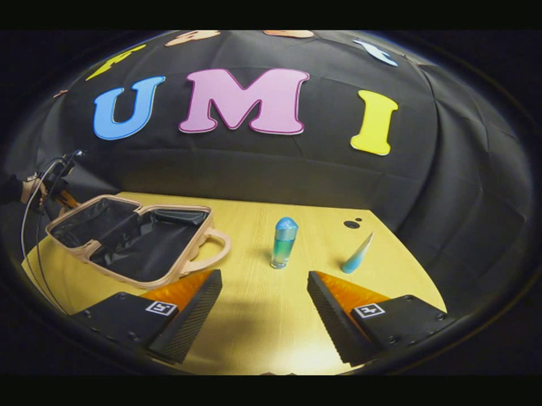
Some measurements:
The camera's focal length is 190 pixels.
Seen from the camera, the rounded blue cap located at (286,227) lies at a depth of 0.302 metres.
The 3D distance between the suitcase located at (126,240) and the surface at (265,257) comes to 0.358 metres.
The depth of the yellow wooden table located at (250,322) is 0.228 metres.
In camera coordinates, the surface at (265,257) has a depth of 0.390 metres.
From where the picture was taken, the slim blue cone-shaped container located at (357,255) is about 0.325 metres away.
